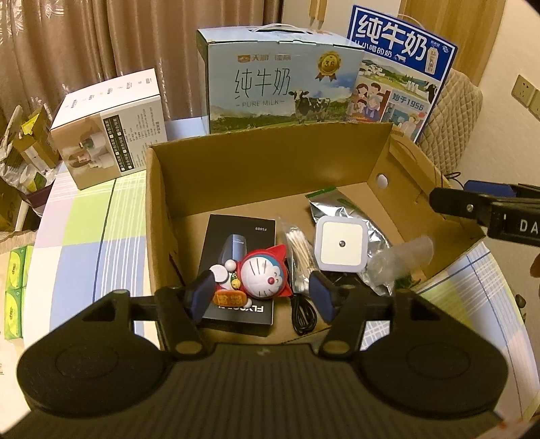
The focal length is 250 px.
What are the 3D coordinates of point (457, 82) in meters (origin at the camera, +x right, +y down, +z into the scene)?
(0.574, -0.392, 0.501)

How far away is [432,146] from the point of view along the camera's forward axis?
660 mm

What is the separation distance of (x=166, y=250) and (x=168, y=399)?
173mm

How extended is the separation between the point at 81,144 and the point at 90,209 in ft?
0.34

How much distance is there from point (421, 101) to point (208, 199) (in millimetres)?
469

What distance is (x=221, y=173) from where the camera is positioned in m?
0.29

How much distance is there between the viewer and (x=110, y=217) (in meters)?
0.33

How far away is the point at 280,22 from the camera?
0.97 m

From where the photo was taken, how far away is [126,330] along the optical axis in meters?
0.06

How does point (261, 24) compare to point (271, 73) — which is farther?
point (261, 24)

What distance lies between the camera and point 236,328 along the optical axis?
0.24 metres

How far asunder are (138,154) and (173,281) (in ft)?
0.81

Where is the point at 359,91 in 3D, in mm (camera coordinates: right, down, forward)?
(202, -259, 457)

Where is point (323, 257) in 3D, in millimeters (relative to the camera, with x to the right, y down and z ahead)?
(67, 48, 275)

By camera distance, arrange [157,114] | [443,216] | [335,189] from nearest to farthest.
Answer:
1. [443,216]
2. [157,114]
3. [335,189]

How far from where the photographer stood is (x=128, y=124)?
312 millimetres

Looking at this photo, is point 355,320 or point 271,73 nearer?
point 355,320

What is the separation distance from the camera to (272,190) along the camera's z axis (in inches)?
13.85

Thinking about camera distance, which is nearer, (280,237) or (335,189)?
(280,237)

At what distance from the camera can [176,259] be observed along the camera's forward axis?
0.26 metres

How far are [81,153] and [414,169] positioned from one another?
0.48 meters

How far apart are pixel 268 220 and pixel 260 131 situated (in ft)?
0.33

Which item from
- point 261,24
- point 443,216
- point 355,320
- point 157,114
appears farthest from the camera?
point 261,24
